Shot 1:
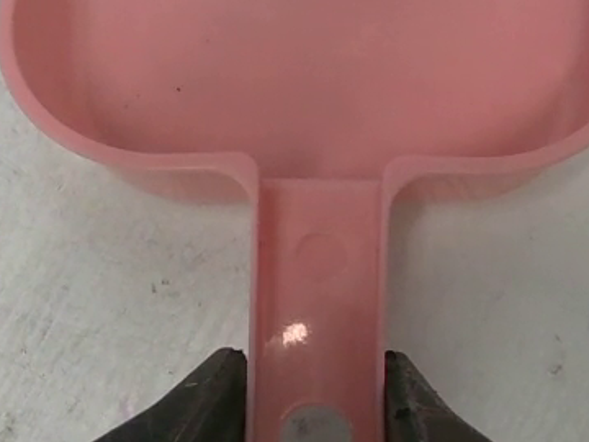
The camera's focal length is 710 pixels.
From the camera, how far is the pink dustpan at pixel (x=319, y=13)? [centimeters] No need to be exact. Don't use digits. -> Eighteen centimetres
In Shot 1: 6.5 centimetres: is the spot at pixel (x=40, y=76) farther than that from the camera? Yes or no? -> Yes
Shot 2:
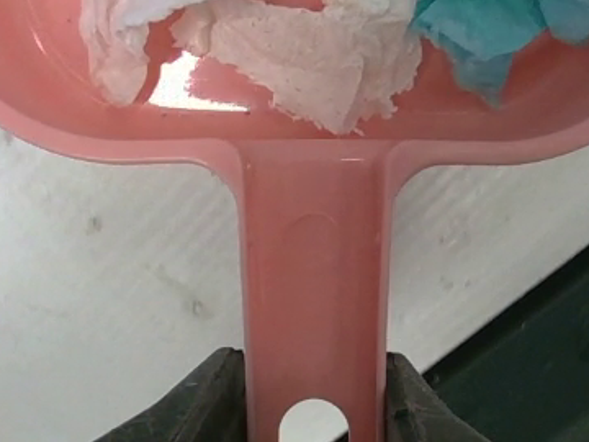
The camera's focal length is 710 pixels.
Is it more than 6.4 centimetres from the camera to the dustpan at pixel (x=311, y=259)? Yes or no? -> Yes
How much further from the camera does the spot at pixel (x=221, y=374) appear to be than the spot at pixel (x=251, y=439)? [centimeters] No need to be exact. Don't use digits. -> Three centimetres
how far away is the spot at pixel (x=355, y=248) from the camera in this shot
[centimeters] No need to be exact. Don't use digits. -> Twelve centimetres
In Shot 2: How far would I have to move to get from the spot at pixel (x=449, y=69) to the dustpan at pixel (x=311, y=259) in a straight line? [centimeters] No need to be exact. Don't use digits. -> Five centimetres
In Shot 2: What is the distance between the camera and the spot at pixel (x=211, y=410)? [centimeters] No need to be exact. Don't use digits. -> Ten centimetres
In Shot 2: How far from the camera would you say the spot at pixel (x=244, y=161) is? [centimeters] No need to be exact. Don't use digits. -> Twelve centimetres
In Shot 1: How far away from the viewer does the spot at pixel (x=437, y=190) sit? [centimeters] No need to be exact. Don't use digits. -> Sixteen centimetres
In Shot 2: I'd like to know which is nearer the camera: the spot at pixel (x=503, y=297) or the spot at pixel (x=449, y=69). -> The spot at pixel (x=449, y=69)
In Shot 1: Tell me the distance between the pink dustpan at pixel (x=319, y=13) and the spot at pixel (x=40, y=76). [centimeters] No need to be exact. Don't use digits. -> Seven centimetres
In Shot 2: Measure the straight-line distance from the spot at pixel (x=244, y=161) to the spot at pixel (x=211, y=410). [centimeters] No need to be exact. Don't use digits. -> Four centimetres
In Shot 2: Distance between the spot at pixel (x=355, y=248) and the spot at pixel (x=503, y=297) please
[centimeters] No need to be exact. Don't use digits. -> Nine centimetres
